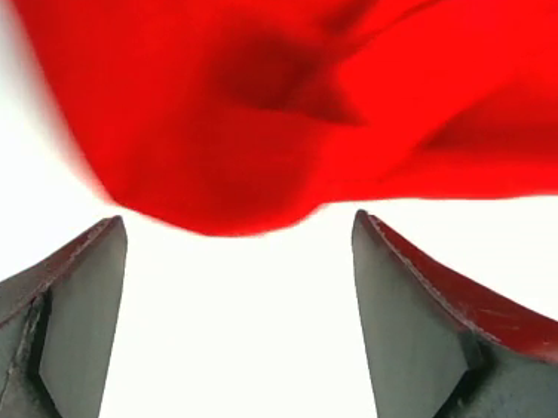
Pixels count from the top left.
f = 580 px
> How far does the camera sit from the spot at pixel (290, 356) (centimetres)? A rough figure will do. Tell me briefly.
The spot at pixel (290, 356) sits 29 cm from the camera.
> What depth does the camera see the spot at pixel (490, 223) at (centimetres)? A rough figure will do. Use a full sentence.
Looking through the camera, the spot at pixel (490, 223) is about 33 cm away.
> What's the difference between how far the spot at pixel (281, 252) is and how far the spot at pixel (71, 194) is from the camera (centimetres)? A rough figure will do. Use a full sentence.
The offset in depth of the spot at pixel (281, 252) relative to the spot at pixel (71, 194) is 5 cm.
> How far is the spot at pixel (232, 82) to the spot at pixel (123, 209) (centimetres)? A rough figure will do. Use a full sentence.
The real-world distance between the spot at pixel (232, 82) and the spot at pixel (123, 209) is approximately 6 cm.
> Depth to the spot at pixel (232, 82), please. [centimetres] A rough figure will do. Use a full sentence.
Measured from the camera, the spot at pixel (232, 82) is 22 cm away.
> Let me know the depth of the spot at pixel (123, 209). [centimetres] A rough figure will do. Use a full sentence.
Measured from the camera, the spot at pixel (123, 209) is 22 cm away.
